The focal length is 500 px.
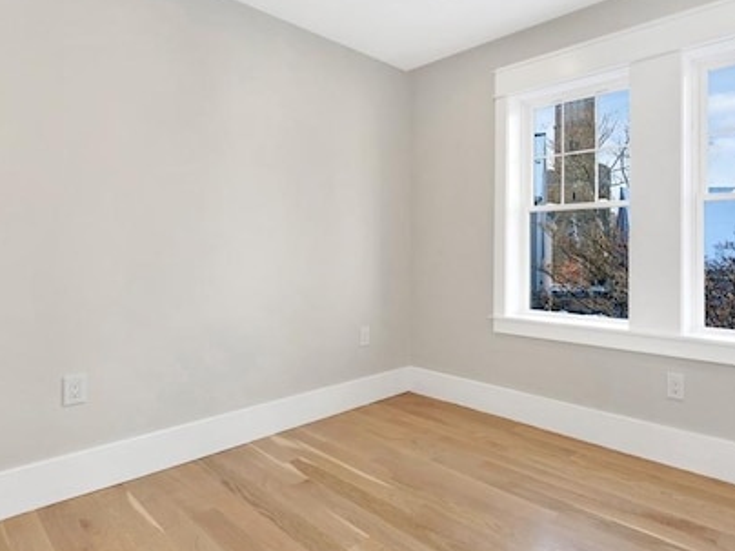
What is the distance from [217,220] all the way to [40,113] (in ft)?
2.95

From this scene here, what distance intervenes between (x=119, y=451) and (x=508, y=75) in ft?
10.0

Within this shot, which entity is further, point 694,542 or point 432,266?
point 432,266

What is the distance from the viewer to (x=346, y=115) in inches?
135

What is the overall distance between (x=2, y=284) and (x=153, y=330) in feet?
2.11

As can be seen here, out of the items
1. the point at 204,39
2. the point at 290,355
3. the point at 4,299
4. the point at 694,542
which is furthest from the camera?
the point at 290,355

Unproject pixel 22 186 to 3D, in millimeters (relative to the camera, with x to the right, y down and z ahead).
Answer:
(-1426, -386, 2264)

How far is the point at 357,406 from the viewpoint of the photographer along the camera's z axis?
11.6 ft

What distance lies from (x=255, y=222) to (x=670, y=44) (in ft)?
8.13

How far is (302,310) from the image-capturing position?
328cm

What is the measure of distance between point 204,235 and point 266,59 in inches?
44.2

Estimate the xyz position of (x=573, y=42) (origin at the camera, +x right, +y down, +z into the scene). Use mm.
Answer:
(1245, -1401, 2767)

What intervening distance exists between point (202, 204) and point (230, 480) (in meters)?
1.41

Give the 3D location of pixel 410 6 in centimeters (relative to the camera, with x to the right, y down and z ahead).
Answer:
(26, -158, 280)

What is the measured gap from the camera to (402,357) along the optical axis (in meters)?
3.89

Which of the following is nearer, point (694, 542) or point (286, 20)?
point (694, 542)

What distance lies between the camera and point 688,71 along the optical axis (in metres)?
2.35

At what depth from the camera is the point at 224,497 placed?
2.36 meters

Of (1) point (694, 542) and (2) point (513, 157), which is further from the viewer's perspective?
(2) point (513, 157)

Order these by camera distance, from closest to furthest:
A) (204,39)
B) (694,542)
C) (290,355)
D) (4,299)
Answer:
(694,542) < (4,299) < (204,39) < (290,355)

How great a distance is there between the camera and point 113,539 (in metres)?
2.08

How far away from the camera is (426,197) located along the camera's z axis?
376cm

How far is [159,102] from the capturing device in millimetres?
2612
